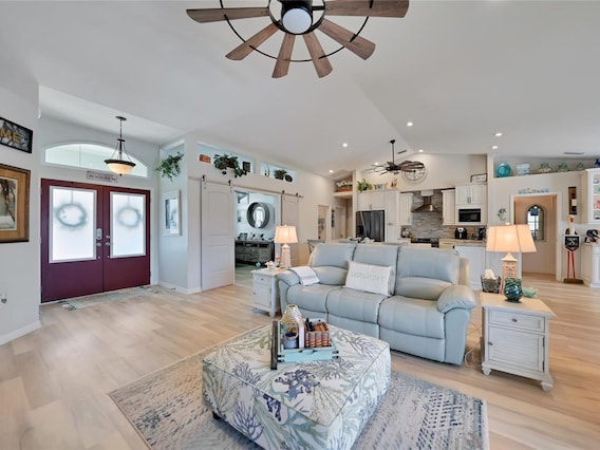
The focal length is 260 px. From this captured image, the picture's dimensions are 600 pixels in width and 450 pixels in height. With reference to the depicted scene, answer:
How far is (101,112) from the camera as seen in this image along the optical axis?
386 cm

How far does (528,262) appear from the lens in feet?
22.5

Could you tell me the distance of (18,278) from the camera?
297 cm

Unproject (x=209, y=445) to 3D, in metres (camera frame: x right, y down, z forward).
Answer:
(-0.52, 1.27, 1.49)

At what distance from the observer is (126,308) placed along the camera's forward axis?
3897 millimetres

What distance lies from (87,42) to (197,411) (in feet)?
11.6

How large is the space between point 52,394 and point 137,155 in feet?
14.2

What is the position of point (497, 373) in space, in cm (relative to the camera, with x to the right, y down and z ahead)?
(168, 126, 216)

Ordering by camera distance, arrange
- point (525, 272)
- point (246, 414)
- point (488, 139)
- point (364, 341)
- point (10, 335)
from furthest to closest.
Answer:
point (525, 272), point (488, 139), point (10, 335), point (364, 341), point (246, 414)

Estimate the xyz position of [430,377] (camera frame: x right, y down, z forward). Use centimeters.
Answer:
(109, 127, 211)

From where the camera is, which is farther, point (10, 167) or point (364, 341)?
point (10, 167)

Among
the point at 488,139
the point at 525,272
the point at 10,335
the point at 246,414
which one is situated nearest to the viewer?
the point at 246,414

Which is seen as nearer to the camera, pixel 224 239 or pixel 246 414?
pixel 246 414

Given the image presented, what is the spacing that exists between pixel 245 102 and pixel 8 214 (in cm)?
316

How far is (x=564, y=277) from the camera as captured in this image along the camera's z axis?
564cm

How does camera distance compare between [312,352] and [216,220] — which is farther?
[216,220]

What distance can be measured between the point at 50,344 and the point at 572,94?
6.60 metres

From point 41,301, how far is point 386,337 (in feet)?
17.0

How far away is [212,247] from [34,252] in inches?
97.0

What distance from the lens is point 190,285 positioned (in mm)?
4733

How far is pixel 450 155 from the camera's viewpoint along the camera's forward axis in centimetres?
677

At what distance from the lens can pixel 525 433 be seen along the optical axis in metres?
1.53

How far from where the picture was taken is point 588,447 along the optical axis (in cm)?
144
